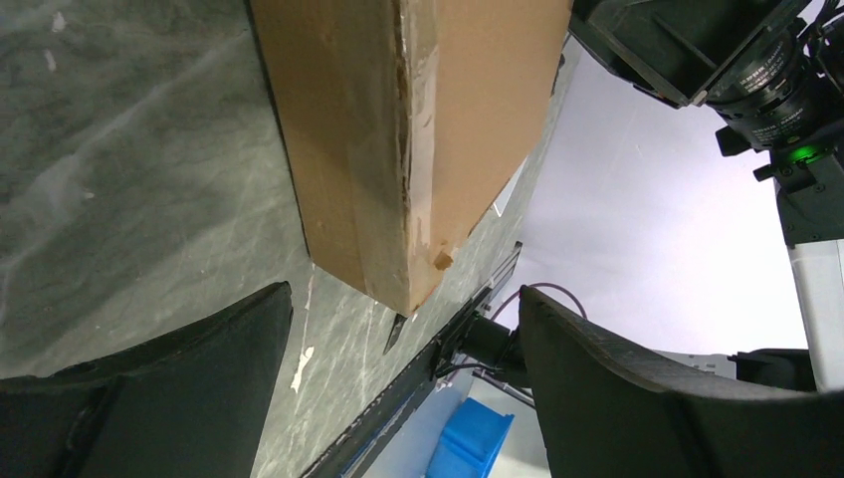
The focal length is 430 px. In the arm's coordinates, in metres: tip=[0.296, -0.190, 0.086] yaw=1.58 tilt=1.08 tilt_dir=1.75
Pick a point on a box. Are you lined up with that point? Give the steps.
Box: pixel (411, 80)
Spot straight below the gripper: (245, 223)
Error right in the picture ≈ 0.024 m
Error up in the picture ≈ 0.064 m
Picture right, in the arm's axes = (cos(yaw), sin(yaw)) = (cos(1.58), sin(1.58)) = (-0.009, 1.000)
Picture up, in the arm's axes = (-sin(yaw), cos(yaw)) = (-1.000, -0.009)
Move = error right × picture right + error up × picture up = 0.024 × (-0.009, 1.000) + 0.064 × (-1.000, -0.009) = (-0.064, 0.023) m
New position = tip + move = (0.296, -0.190) + (-0.064, 0.023) = (0.232, -0.167) m
Length of the move = √((-0.064)² + 0.023²) = 0.068 m
Lined up (within 0.02 m)? 0.068 ≥ 0.02, so no
